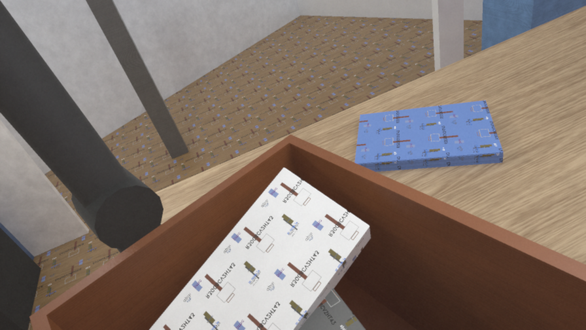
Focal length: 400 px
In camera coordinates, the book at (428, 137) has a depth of 71.4 cm.
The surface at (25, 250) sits 206.4 cm from the camera.
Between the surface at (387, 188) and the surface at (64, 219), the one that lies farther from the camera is the surface at (64, 219).
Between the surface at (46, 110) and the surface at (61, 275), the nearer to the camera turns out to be the surface at (46, 110).
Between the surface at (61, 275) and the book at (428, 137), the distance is 193.5 cm.
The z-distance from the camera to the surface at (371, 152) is 72.1 cm.
